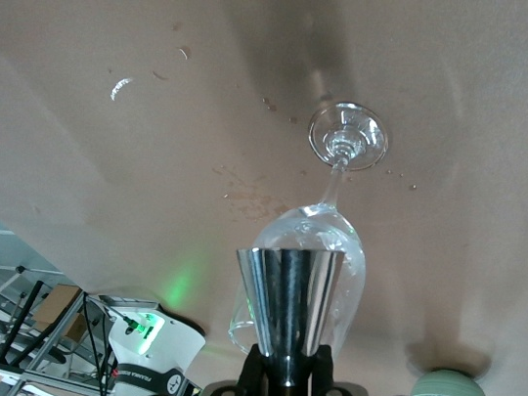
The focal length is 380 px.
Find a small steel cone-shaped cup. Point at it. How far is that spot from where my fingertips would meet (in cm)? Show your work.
Where the fingertips would meet: at (290, 382), depth ≈ 16.4 cm
Small steel cone-shaped cup: at (289, 283), depth ≈ 13.1 cm
Ahead = object depth − fingertip depth = 13.1 − 16.4 = -3.3 cm
Right of the fingertips ≈ 0.2 cm
Down from the fingertips ≈ -4.7 cm
Distance = √(ahead² + right² + down²) = √((-3.3)² + 0.2² + (-4.7)²) = 5.7 cm
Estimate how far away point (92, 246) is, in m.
0.620
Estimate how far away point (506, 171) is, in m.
0.314
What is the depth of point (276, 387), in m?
0.136
